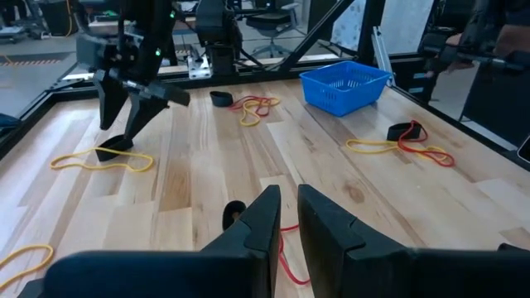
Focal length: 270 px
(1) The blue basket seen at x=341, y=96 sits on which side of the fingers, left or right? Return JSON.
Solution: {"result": "right"}
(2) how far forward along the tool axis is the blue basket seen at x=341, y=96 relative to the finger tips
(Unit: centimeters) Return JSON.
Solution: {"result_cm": 37}
